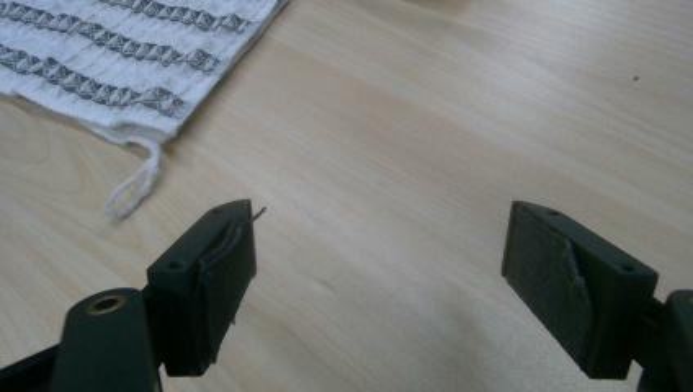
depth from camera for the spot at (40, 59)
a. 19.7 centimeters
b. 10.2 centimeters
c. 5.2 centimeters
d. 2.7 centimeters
a
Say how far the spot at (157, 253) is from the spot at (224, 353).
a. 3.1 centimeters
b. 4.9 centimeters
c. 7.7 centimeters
b
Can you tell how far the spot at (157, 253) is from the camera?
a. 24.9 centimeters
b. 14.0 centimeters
b
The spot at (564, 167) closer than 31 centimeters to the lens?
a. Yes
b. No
a
